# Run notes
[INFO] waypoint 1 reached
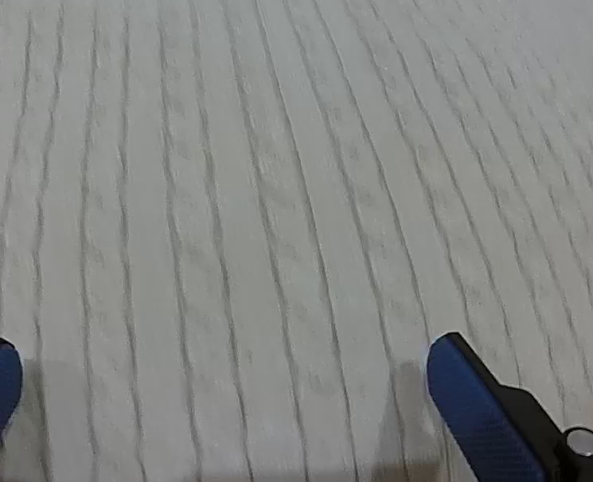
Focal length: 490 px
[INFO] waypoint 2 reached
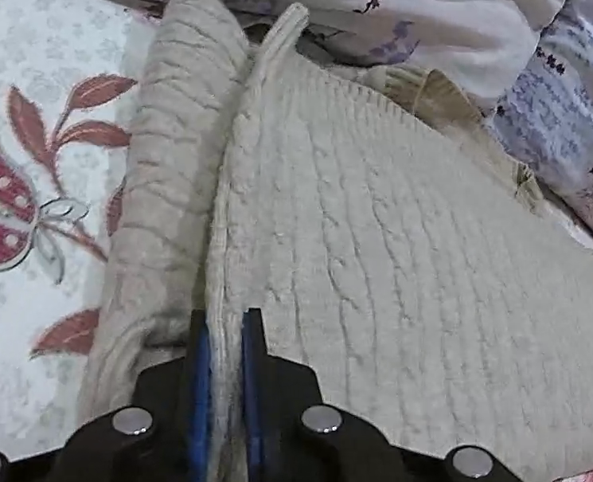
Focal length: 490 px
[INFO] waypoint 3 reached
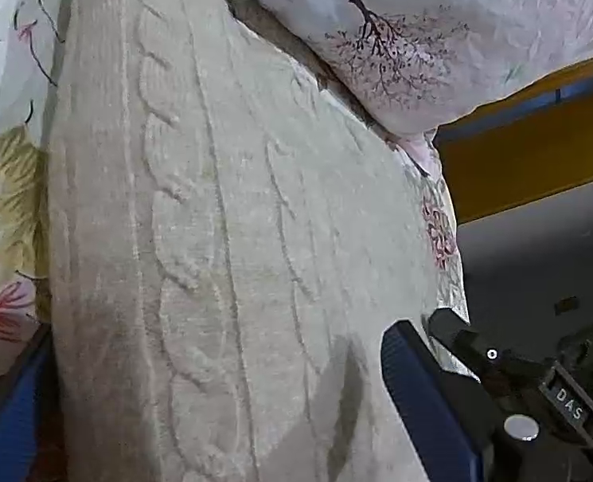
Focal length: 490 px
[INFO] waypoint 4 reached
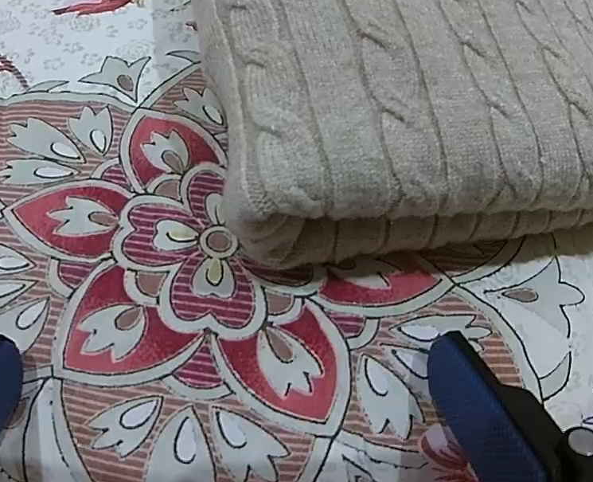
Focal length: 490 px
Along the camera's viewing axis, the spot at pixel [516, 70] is 11.4 centimeters out.
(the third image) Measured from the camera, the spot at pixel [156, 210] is 10.5 centimeters away.
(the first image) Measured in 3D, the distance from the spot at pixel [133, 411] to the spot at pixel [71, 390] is 1.7 centimeters.
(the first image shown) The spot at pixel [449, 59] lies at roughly 20.3 centimeters from the camera.
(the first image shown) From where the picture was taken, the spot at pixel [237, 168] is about 15.5 centimeters away.
